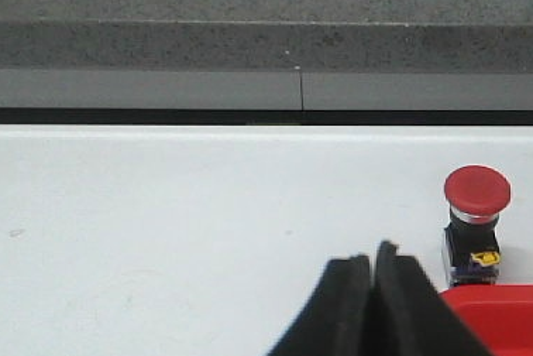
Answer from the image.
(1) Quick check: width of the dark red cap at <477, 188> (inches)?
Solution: A gripper closing on the dark red cap at <477, 188> needs an opening of about 1.4 inches.
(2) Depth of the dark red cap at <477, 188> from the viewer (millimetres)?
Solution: The distance between the lens and the dark red cap at <477, 188> is 396 millimetres.
